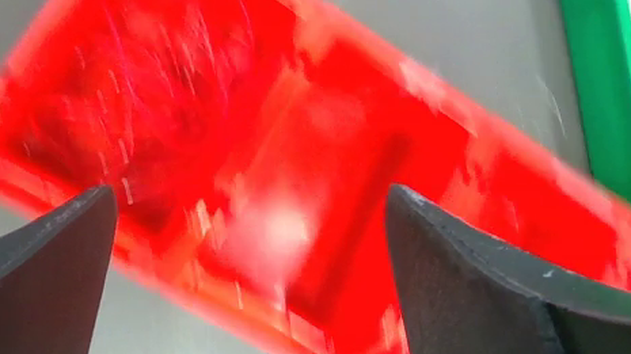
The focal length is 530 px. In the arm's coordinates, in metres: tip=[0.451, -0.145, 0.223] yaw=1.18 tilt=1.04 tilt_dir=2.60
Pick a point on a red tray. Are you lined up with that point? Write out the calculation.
Red tray: pixel (211, 132)
Going straight down, the gripper lands at: (184, 205)
Error right in the picture ≈ 0.023 m
Error up in the picture ≈ 0.047 m
Picture right, in the arm's axes = (cos(yaw), sin(yaw)) = (cos(1.18), sin(1.18)) = (0.381, 0.925)
Picture up, in the arm's axes = (-sin(yaw), cos(yaw)) = (-0.925, 0.381)
Move = error right * picture right + error up * picture up = 0.023 * (0.381, 0.925) + 0.047 * (-0.925, 0.381) = (-0.035, 0.039) m
Goal = tip + move = (0.451, -0.145) + (-0.035, 0.039) = (0.416, -0.106) m
Distance to move = sqrt((-0.035)^2 + 0.039^2) = 0.052 m
Lined up (within 0.02 m)? 0.052 >= 0.02, so no
